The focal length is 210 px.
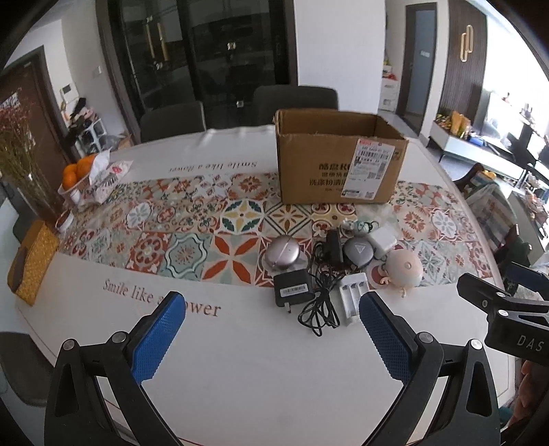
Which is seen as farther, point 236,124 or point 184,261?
point 236,124

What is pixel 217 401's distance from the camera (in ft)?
0.693

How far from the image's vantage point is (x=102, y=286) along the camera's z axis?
328 millimetres

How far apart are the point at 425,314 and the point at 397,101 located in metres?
3.850

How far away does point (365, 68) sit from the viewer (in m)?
1.006

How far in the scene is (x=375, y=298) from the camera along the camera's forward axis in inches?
3.75

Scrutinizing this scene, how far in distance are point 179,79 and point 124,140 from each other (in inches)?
30.36

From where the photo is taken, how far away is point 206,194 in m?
0.470

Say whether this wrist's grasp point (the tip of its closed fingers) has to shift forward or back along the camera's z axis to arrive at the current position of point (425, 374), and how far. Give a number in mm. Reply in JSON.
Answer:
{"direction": "back", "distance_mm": 87}

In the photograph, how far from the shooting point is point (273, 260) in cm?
31.8

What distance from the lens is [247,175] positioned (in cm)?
50.2

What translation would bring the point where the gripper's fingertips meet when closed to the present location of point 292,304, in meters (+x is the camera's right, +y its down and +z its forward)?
(0.030, 0.068, 0.161)

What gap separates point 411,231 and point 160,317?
17.15 inches

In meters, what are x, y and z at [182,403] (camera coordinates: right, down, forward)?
(-0.127, 0.241, 0.206)

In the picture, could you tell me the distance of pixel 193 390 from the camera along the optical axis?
0.220 meters

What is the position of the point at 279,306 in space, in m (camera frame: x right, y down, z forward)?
(0.010, 0.104, 0.289)

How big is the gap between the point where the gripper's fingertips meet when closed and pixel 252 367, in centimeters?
18.7

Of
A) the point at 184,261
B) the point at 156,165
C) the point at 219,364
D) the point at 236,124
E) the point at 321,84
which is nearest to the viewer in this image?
the point at 219,364

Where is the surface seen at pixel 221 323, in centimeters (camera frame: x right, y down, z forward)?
(-7.5, 13.3, 28.5)

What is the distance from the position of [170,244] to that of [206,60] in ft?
5.079

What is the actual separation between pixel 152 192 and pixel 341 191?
47.3cm

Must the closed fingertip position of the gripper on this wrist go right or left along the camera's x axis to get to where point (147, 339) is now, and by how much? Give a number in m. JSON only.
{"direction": "left", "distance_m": 0.051}

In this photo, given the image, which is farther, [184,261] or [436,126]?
[436,126]

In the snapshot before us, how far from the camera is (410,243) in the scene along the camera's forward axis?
0.343 m

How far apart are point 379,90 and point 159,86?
1.796 metres

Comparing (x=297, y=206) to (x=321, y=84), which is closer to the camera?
(x=297, y=206)

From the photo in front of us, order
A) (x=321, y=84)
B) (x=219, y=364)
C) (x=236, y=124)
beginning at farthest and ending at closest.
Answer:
(x=236, y=124) → (x=321, y=84) → (x=219, y=364)
